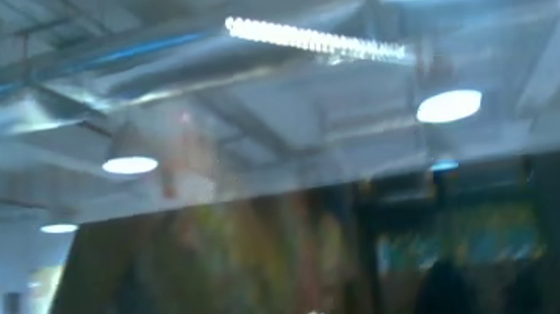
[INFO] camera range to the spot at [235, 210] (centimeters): 64.9
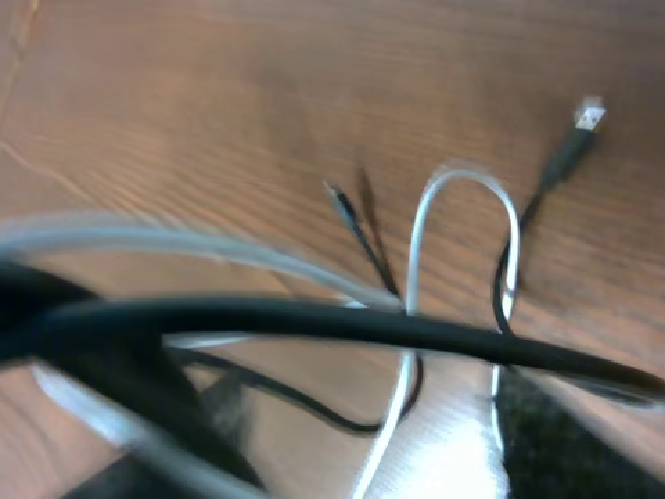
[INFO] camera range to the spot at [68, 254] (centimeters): 48.4
